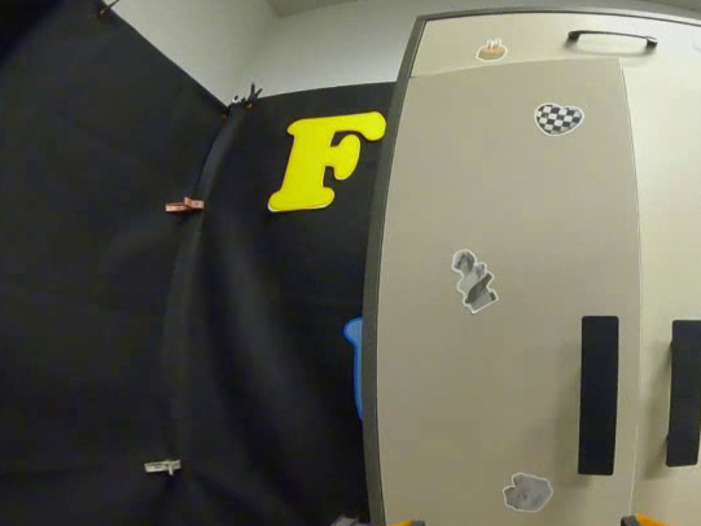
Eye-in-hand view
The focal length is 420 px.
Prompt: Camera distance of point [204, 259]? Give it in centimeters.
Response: That's 107.9 centimeters.

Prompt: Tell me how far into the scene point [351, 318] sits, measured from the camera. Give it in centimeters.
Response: Close to 96.6 centimeters.

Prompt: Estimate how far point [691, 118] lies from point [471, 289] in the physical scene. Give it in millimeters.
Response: 319 millimeters

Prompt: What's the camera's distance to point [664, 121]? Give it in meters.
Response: Looks like 0.320 meters.

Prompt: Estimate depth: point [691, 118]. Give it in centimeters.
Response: Point [691, 118] sits about 30.6 centimeters away.

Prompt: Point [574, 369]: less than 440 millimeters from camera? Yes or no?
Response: Yes.

